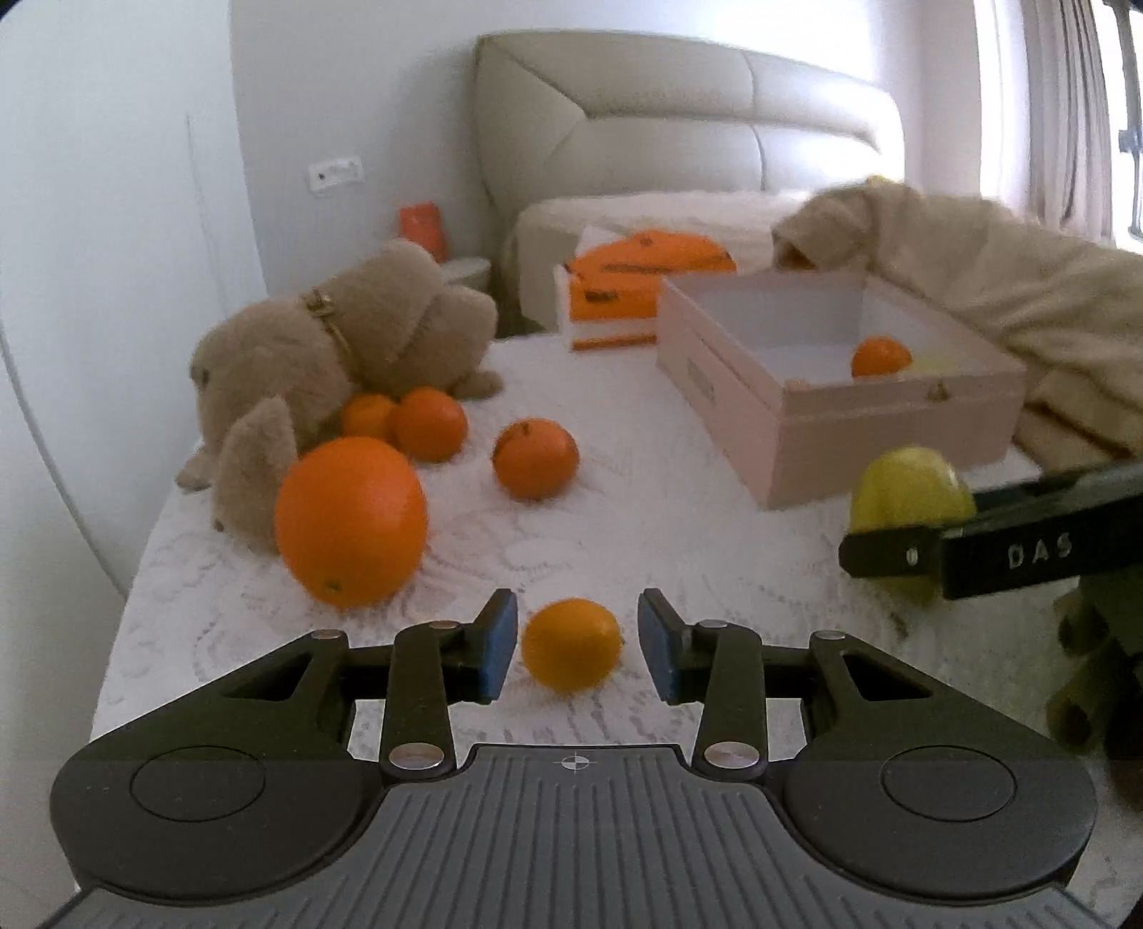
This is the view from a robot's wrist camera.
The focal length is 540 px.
Q1. Looking from the camera, where would a wedge on the small orange located at (573, 643) stop it from drifting sideways into the brown plush toy located at (276, 372), left or right?
1: right 2: left
A1. 2: left

Q2. In standard image coordinates, is the x value of the brown plush toy located at (276, 372) less than half the image width?
1: no 2: yes
A2. 2: yes

